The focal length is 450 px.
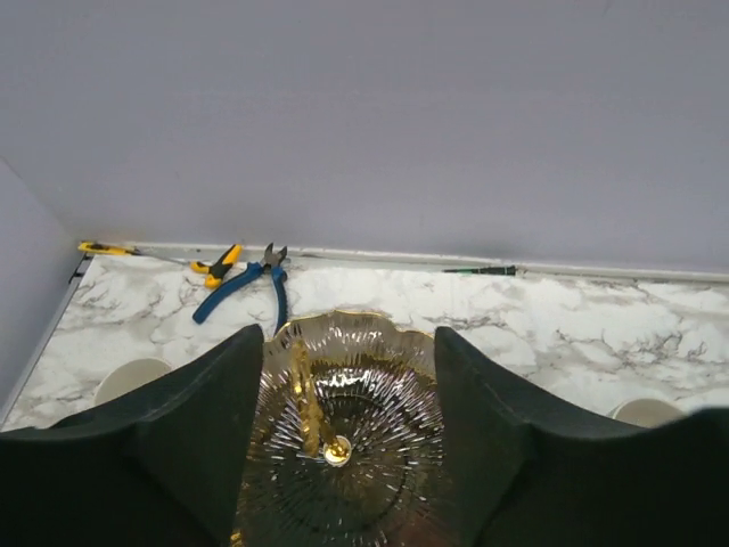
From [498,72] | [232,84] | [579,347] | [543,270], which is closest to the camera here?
[498,72]

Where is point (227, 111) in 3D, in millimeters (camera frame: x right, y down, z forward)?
(-149, -178, 470)

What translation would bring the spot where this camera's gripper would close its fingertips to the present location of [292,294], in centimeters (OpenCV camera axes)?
(-9.4, 0.2, 44.5)

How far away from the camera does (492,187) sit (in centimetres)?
51.9

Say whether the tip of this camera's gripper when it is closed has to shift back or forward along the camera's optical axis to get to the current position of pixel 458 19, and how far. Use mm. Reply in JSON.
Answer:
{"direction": "forward", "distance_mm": 224}

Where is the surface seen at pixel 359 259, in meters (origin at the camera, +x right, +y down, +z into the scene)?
(-0.012, -0.028, 0.627)

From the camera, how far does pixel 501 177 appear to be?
19.95 inches

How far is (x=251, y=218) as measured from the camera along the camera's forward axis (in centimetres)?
60.1

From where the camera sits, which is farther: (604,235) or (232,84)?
(604,235)

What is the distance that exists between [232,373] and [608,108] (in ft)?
1.483

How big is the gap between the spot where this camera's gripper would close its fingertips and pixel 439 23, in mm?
335

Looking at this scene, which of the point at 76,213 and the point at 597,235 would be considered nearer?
the point at 597,235

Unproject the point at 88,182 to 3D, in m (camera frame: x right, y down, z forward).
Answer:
(-0.363, -0.125, 0.573)

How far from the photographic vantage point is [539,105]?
431 millimetres

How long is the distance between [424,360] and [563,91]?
0.313 meters

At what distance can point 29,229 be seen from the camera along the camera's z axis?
0.589 meters

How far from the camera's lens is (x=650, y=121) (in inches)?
17.04

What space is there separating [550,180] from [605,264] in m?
0.174

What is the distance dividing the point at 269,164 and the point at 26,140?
291 mm

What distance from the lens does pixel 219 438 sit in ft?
0.332

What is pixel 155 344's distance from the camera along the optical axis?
56.0 centimetres

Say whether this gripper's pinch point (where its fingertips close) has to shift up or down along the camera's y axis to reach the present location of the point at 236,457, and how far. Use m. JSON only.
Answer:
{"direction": "down", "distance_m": 0.027}

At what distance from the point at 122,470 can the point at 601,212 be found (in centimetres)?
57.6

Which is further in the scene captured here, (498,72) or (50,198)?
(50,198)

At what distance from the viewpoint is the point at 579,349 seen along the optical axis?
0.533 metres

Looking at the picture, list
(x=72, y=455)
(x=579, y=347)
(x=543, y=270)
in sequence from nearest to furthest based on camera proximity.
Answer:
(x=72, y=455) → (x=579, y=347) → (x=543, y=270)

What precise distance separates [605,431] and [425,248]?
0.562 metres
